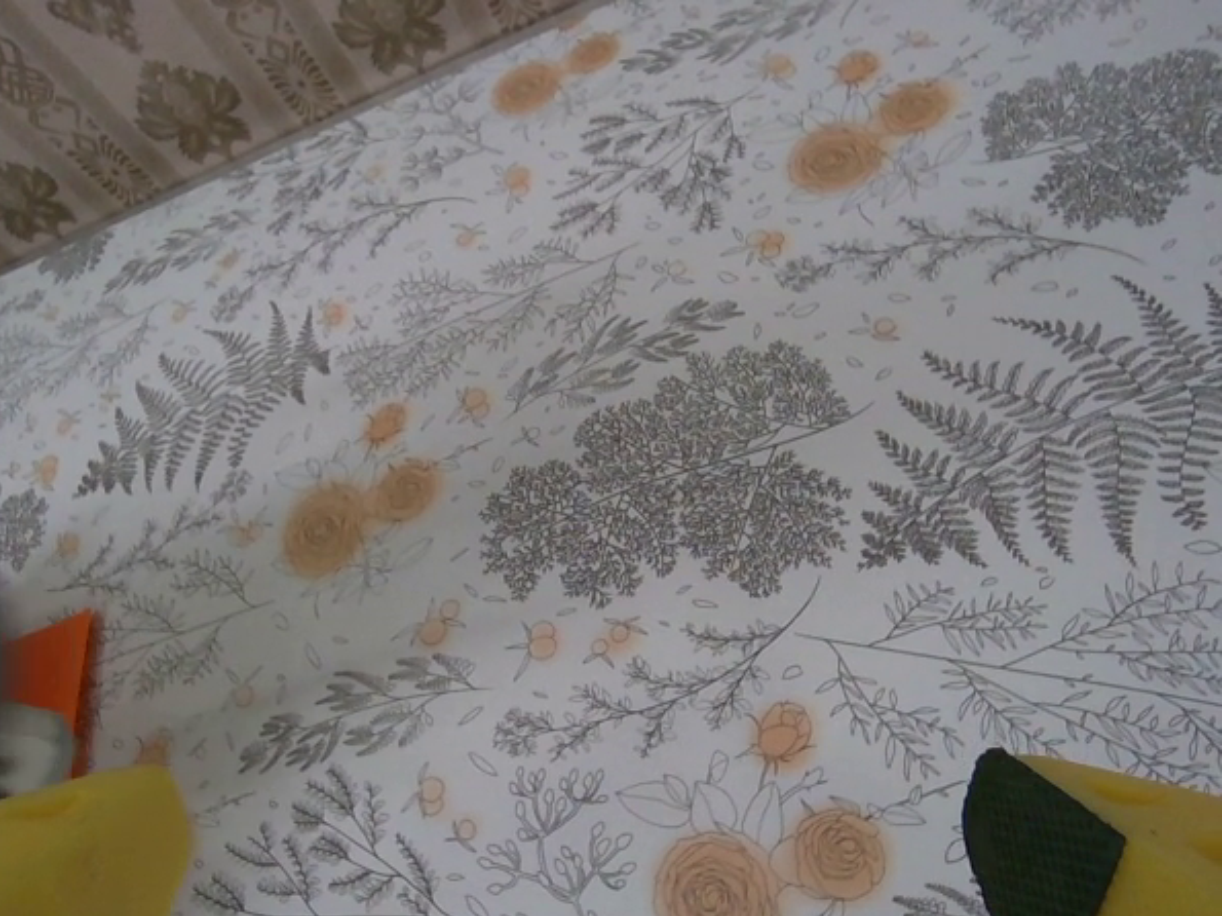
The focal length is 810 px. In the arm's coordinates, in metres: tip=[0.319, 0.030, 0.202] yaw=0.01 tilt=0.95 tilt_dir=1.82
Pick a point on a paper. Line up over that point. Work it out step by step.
Paper: pixel (52, 668)
Going straight down, the gripper lands at: (766, 859)
Gap right in the picture ≈ -0.316 m
Gap up in the picture ≈ 0.089 m
Picture right, in the arm's axes = (cos(yaw), sin(yaw)) = (cos(0.01), sin(0.01)) = (1.000, 0.010)
Picture up, in the arm's axes = (-sin(yaw), cos(yaw)) = (-0.010, 1.000)
Move = gap right × picture right + gap up × picture up = -0.316 × (1.000, 0.010) + 0.089 × (-0.010, 1.000) = (-0.317, 0.086) m
Goal = tip + move = (0.319, 0.030) + (-0.317, 0.086) = (0.002, 0.116) m
Length of the move = √((-0.317)² + 0.086²) = 0.328 m
Lined up before the move (within 0.02 m)? 0.328 ≥ 0.02, so no
